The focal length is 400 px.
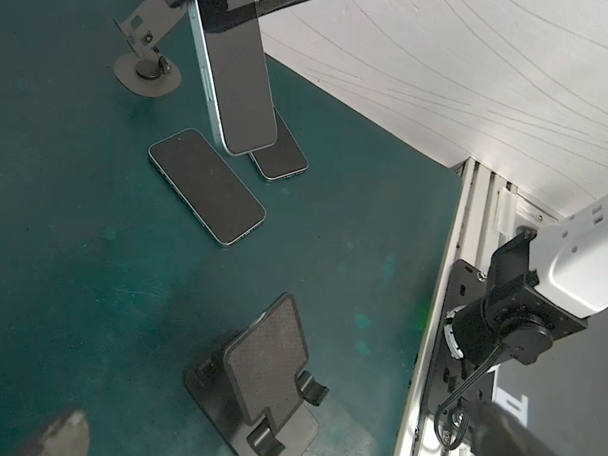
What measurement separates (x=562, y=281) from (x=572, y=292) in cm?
1.2

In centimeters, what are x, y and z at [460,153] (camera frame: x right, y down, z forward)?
(25.4, -11.7, 66.5)

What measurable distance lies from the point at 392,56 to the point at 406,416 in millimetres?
461

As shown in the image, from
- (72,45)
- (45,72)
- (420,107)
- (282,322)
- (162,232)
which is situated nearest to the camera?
(282,322)

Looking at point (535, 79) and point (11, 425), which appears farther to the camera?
point (535, 79)

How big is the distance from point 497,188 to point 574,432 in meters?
0.322

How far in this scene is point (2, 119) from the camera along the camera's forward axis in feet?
1.327

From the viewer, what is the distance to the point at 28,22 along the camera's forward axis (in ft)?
1.578

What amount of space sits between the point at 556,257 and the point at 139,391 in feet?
1.189

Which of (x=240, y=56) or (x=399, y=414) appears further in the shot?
(x=399, y=414)

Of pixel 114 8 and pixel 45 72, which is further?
pixel 114 8

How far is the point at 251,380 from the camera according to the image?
0.273 m

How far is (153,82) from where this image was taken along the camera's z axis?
0.503m

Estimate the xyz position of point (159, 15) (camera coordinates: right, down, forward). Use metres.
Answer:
(-0.169, -0.233, 0.443)

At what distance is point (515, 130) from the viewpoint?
23.89 inches

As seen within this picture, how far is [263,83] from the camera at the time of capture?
10.79 inches

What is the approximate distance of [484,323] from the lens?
417 millimetres

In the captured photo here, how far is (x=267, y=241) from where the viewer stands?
1.480 ft

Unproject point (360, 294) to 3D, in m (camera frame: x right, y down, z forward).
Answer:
(0.062, 0.069, 0.462)

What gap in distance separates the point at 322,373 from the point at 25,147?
37.6cm

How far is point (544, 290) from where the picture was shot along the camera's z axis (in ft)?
1.156

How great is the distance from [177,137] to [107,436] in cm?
29.8

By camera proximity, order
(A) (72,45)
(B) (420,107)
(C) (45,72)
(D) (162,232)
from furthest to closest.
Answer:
(B) (420,107), (A) (72,45), (C) (45,72), (D) (162,232)
